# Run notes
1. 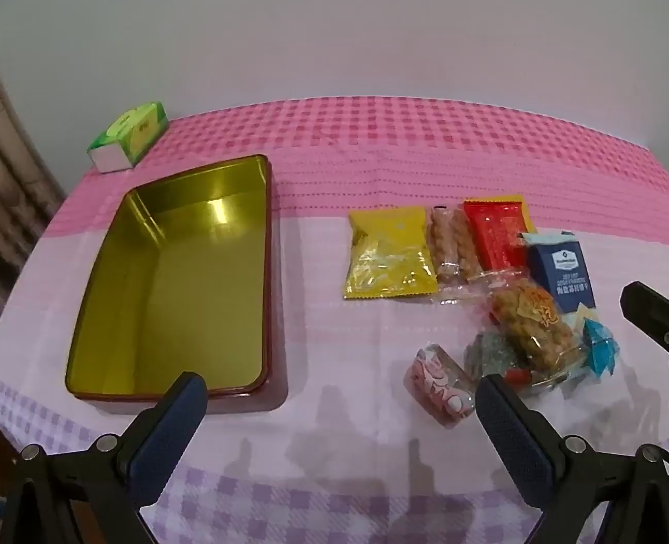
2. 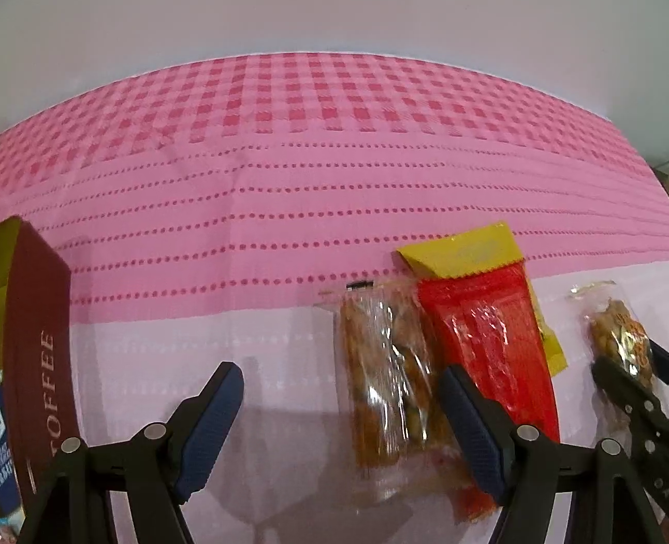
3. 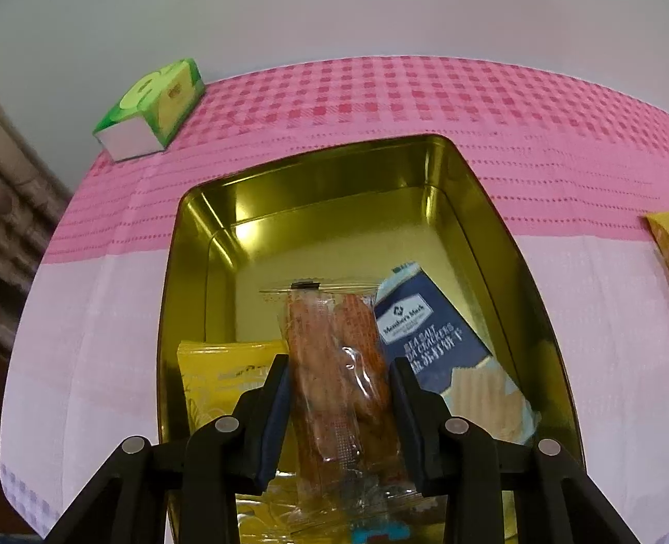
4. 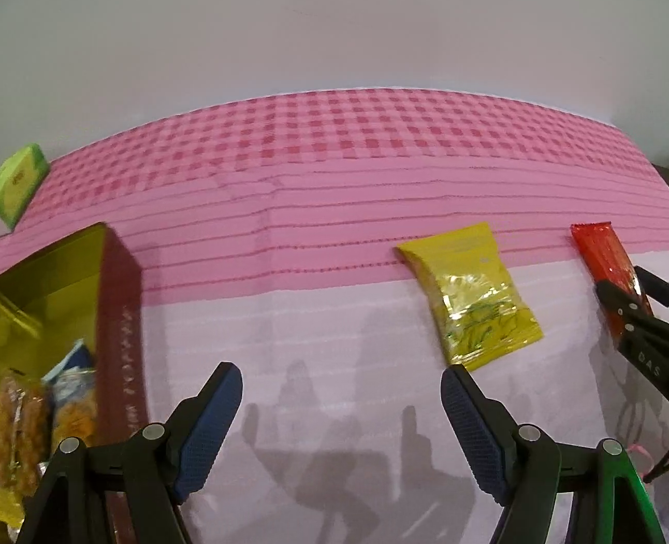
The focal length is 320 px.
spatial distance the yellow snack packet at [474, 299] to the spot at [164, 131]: 39.5 cm.
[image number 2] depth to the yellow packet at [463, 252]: 15.5 cm.
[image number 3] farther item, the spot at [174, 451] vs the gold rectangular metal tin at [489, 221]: The gold rectangular metal tin at [489, 221].
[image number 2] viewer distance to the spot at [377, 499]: 10.6 cm.
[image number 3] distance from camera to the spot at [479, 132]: 24.9 cm.
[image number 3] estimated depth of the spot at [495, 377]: 13.5 cm.
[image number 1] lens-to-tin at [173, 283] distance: 27.9 cm.
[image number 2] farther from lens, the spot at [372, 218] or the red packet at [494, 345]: The spot at [372, 218].
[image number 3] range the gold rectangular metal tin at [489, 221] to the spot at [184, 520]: 17.3 cm.
